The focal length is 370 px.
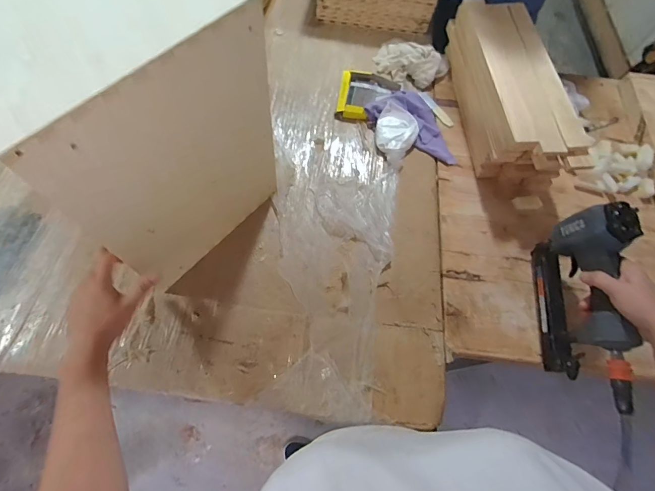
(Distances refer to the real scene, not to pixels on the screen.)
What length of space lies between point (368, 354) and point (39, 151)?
502 millimetres

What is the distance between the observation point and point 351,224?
68.5 cm

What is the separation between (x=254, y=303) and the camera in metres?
0.623

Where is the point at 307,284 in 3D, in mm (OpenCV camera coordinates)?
(-36, 65, 643)

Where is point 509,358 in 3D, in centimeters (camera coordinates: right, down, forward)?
(28.4, 17.6, 61.5)

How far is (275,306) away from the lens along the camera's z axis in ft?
2.048

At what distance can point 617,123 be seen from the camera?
0.827 meters

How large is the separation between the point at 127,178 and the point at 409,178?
1.711ft

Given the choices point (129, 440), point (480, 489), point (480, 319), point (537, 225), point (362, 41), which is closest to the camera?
point (480, 489)

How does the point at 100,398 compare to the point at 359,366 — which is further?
the point at 359,366

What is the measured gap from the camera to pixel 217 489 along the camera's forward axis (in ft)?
3.863

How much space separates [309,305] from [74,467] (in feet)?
1.186

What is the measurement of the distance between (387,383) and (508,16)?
0.728 metres

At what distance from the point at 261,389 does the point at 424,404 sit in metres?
0.247

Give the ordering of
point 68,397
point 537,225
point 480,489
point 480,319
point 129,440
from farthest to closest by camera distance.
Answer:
point 129,440, point 537,225, point 480,319, point 68,397, point 480,489

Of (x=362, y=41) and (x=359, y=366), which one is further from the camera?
(x=362, y=41)

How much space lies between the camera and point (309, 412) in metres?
0.571

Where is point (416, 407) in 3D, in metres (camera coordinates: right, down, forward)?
(0.132, 0.240, 0.581)

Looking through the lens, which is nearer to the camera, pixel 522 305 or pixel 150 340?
pixel 150 340

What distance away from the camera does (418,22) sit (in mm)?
867

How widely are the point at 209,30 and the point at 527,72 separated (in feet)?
1.939

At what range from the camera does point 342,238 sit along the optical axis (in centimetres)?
67.8

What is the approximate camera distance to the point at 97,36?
1.032ft
